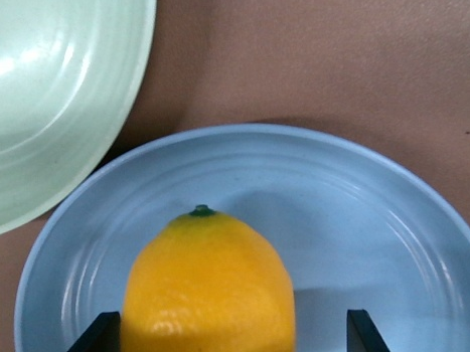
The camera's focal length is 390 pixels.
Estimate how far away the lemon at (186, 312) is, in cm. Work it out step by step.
Actual span: about 5.7 cm
Endpoints: (122, 312), (294, 312)
Span in the image = 294 - 122 = 172 px
Depth = focal length * actual span / span in the image = 390 * 5.7 / 172 = 12.9 cm
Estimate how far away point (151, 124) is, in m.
0.157
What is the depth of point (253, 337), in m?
0.120
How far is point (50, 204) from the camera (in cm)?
13.8
